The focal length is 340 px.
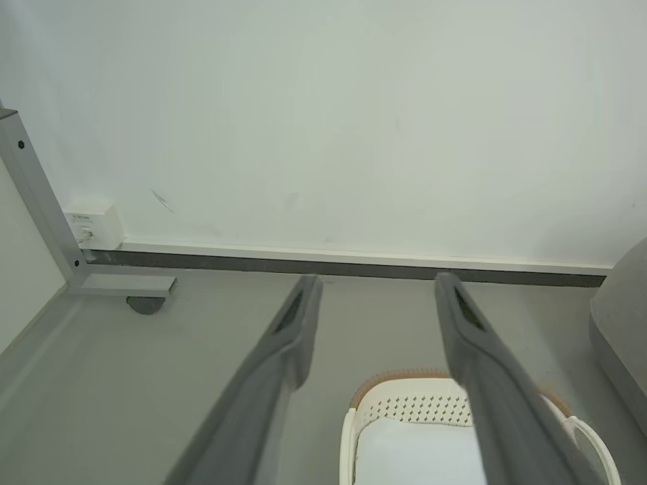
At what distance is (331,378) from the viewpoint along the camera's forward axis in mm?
610

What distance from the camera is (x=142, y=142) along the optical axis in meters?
0.701

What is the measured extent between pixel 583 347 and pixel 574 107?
1.629ft

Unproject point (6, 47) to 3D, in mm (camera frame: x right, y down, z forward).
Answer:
(-531, -329, 625)

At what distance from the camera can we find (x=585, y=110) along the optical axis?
1.913 feet

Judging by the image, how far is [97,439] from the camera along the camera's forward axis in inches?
20.85

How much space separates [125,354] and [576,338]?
3.012ft

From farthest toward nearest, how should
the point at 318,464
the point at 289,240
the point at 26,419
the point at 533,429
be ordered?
the point at 289,240
the point at 26,419
the point at 318,464
the point at 533,429

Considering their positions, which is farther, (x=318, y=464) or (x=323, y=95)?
(x=323, y=95)

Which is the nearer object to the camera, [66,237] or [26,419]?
[26,419]

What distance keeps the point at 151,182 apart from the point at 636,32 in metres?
0.940

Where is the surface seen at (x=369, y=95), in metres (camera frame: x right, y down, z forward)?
(0.084, -0.263, 0.614)

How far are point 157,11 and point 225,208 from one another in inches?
13.91

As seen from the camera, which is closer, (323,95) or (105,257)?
(323,95)

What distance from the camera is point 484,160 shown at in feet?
2.154

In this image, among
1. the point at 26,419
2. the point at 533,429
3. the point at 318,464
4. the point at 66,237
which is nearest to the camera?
the point at 533,429

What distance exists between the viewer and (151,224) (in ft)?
2.643

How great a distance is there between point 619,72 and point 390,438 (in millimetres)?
735

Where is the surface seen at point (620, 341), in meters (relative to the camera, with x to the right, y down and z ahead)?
(0.505, 0.169, 0.503)

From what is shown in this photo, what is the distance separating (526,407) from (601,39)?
0.738 m

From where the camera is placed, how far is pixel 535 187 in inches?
26.67

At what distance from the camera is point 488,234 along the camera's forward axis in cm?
75.0

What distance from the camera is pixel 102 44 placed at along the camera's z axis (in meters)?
0.612
